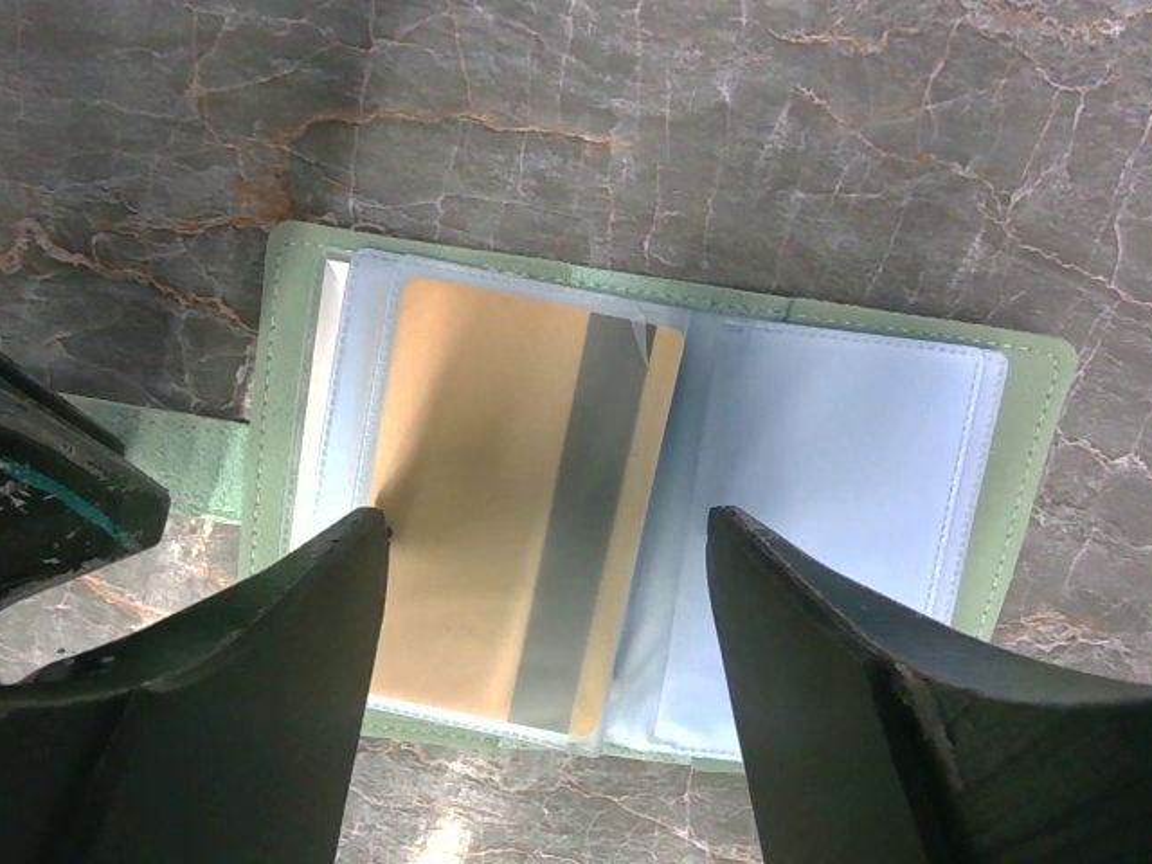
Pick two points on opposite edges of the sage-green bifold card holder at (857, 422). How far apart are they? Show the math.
Actual span ≈ 16.7 cm
Opposite edges: (246, 465), (1008, 579)
Span in pixels = √((1008 − 246)² + (579 − 465)²) = 770 px
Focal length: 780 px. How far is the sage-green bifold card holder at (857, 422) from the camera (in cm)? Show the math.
Depth = focal length × actual span ÷ span in pixels = 780 × 16.7 ÷ 770 = 16.9 cm
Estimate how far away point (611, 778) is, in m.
0.18
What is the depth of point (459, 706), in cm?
16.0
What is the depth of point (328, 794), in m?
0.11
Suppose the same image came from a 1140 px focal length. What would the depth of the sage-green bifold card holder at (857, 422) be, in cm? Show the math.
Depth = focal length × actual span ÷ span in pixels = 1140 × 16.7 ÷ 770 = 24.7 cm
